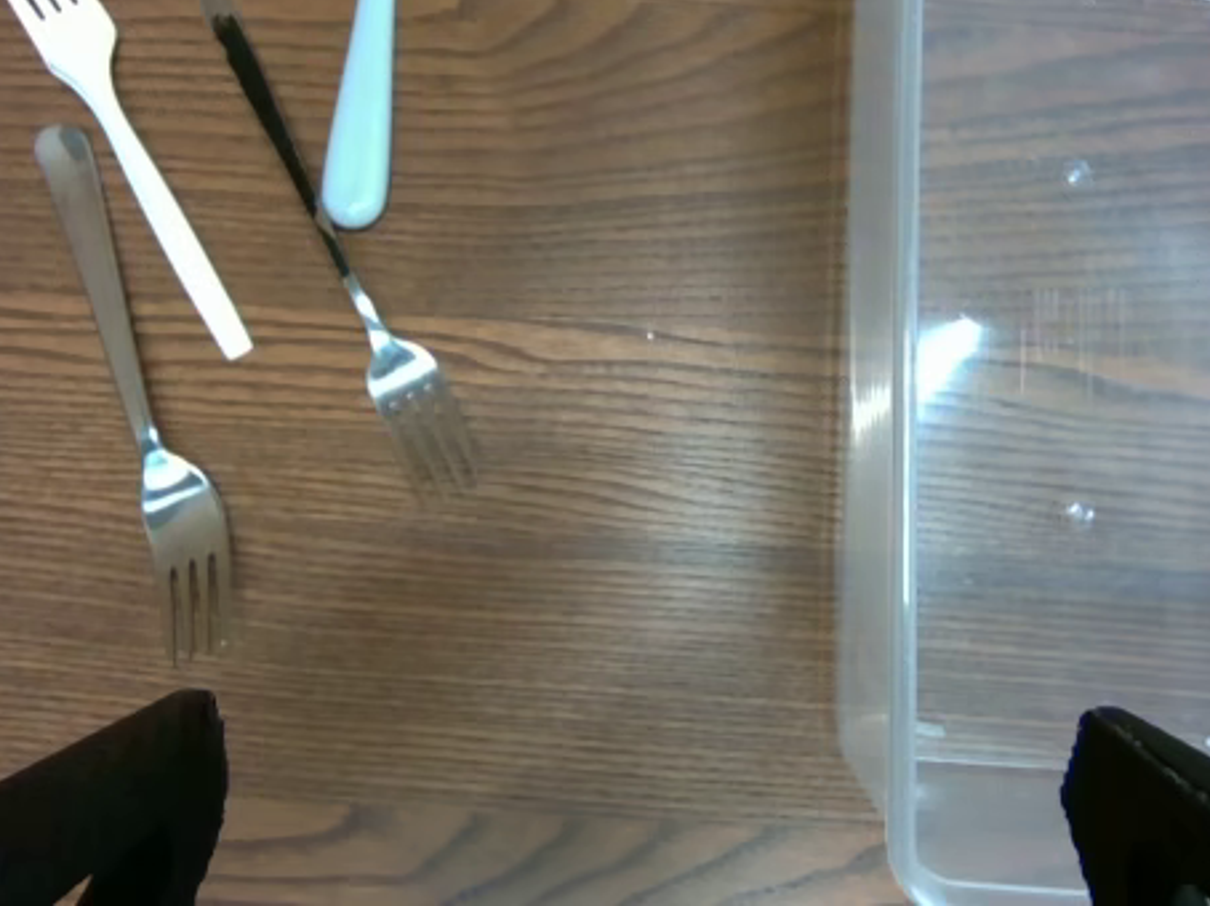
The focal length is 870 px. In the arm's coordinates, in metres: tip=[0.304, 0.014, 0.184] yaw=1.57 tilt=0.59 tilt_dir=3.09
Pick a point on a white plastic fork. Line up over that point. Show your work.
White plastic fork: at (57, 9)
Spot straight below the gripper: (627, 607)
Offset right in the image ~ -0.203 m
Offset up in the image ~ 0.206 m
Image right, in the arm's axes = (cos(yaw), sin(yaw)) = (cos(1.57), sin(1.57)) = (0.001, 1.000)
Image up, in the arm's axes = (-sin(yaw), cos(yaw)) = (-1.000, 0.001)
Move = offset right * image right + offset up * image up = -0.203 * (0.001, 1.000) + 0.206 * (-1.000, 0.001) = (-0.206, -0.203) m
Target = tip + move = (0.304, 0.014) + (-0.206, -0.203) = (0.098, -0.189) m
Length of the move = sqrt((-0.206)**2 + (-0.203)**2) = 0.289 m
Lined up before moving (within 0.02 m)? 0.289 >= 0.02, so no
